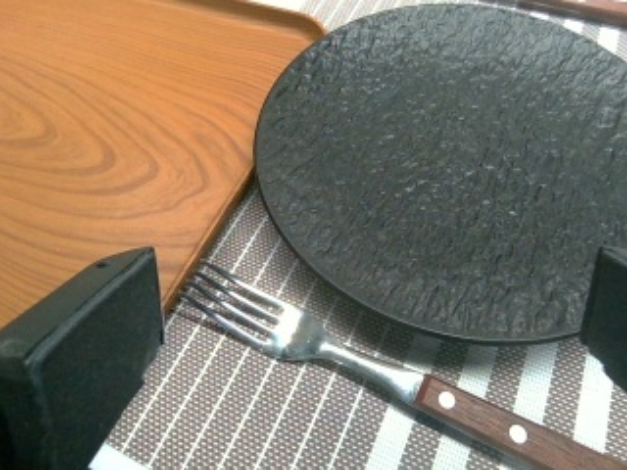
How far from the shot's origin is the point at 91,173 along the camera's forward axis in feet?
0.77

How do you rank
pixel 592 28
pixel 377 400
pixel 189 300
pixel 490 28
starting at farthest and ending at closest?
pixel 592 28 → pixel 490 28 → pixel 189 300 → pixel 377 400

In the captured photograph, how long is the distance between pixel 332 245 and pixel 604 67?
0.602 ft

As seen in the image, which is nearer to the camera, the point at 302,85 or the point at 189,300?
the point at 189,300

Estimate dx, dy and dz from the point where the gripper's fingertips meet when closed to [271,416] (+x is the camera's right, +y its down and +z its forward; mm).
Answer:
(-30, 65, 60)

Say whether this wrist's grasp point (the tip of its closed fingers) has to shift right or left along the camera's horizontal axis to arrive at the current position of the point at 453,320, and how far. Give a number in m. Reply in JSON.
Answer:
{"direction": "right", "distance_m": 0.043}

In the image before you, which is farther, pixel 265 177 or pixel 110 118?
pixel 110 118

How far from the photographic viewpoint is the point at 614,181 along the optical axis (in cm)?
19.8

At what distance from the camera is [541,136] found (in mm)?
217

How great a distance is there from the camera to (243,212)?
0.720 ft

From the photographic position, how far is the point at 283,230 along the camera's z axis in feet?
0.61

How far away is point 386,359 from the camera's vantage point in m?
0.18

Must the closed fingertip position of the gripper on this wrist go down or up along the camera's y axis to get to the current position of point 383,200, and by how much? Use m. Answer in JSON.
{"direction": "up", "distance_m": 0.025}

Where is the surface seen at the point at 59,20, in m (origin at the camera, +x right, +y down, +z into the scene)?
(-0.179, -0.152, 0.305)

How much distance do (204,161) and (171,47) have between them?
0.340 ft

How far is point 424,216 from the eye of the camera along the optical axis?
0.649ft

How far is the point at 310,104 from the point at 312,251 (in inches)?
3.54

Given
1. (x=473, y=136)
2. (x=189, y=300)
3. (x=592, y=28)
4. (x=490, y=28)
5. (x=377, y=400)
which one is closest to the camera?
(x=377, y=400)

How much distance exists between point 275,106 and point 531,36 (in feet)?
0.51

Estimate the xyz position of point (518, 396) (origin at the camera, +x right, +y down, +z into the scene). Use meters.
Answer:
(0.084, 0.066, 0.169)

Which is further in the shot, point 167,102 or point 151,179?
point 167,102

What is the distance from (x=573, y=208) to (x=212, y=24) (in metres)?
0.25

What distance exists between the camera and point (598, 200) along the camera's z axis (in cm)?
19.4

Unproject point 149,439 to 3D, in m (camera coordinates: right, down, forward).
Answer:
(-0.065, 0.081, 0.170)

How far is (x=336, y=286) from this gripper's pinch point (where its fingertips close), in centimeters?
6.3

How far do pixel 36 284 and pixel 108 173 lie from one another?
2.65 inches

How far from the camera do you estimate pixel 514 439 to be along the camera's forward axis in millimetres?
153
